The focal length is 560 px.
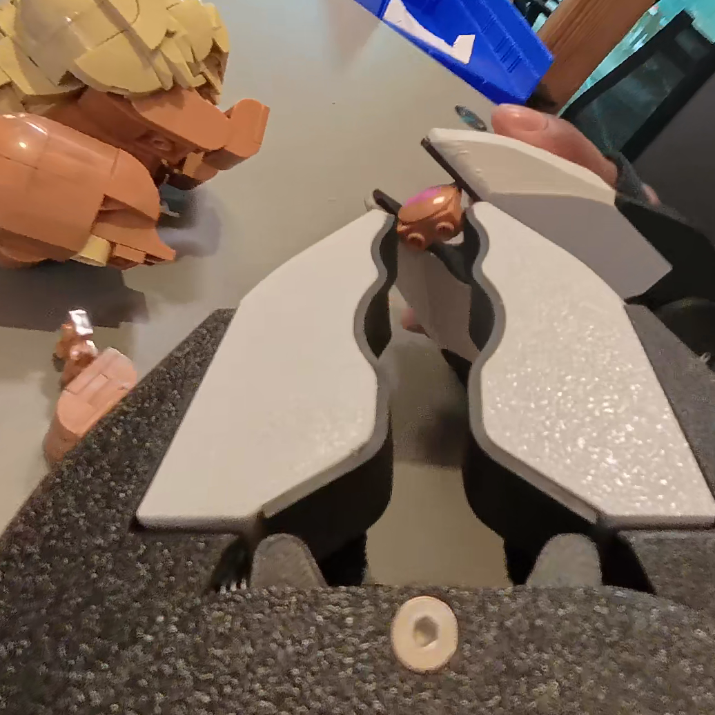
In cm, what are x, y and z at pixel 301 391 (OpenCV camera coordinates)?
(-0.7, 0.4, 8.3)

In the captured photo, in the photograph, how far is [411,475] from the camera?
208 millimetres

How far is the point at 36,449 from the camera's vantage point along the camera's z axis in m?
0.157

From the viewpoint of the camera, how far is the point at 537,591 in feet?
0.183

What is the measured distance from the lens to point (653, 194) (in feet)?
2.216

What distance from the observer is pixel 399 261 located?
151mm

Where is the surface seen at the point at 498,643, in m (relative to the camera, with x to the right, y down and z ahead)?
(0.013, 0.024, 0.053)

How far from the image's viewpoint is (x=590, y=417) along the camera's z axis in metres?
0.074

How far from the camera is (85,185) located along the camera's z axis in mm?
152

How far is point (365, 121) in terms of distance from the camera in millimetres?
341

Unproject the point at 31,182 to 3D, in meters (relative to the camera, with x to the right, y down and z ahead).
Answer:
(-0.080, -0.046, 0.146)

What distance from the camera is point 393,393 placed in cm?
22.4
